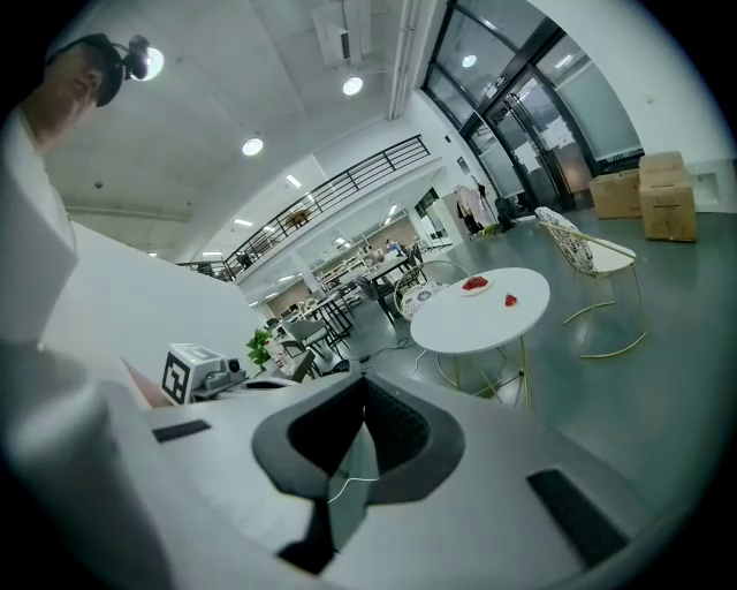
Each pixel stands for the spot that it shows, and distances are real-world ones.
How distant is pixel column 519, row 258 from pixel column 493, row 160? Roughly 275.1 centimeters in a straight line.
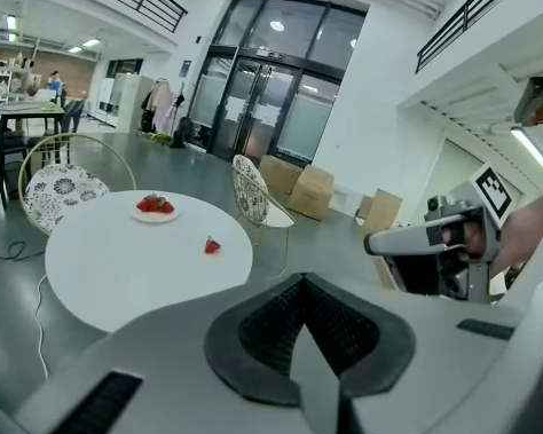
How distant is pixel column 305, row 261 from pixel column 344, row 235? Roughly 107.7 centimeters in a straight line.
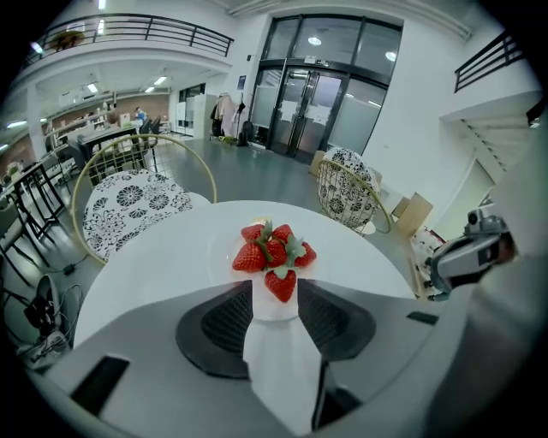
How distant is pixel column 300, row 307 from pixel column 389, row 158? Roughly 328.5 centimeters in a straight line.
